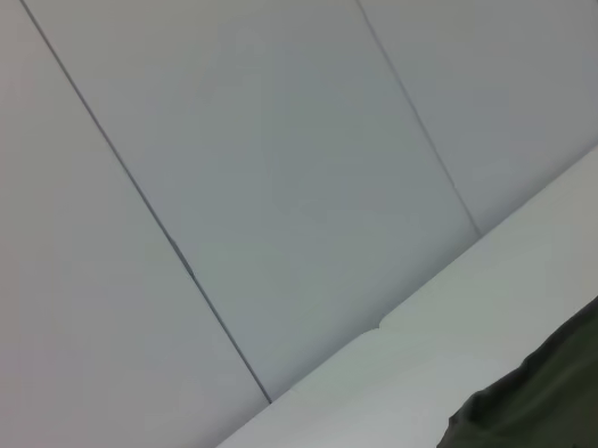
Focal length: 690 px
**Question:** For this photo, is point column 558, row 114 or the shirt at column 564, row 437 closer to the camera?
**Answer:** the shirt at column 564, row 437

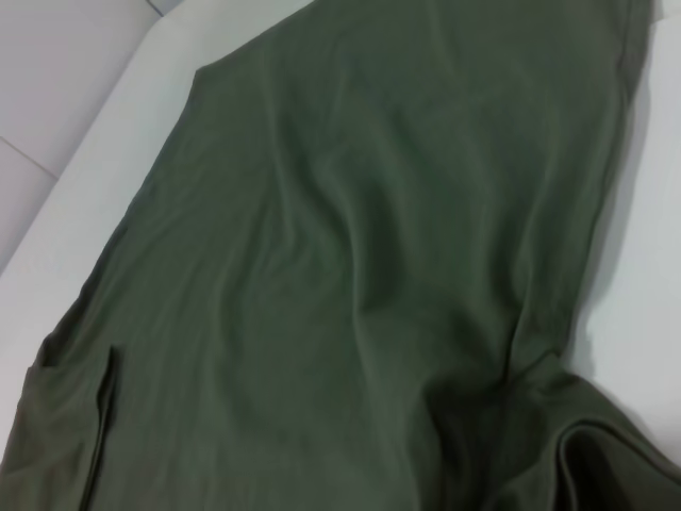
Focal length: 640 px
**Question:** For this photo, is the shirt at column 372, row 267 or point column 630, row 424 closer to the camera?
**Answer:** point column 630, row 424

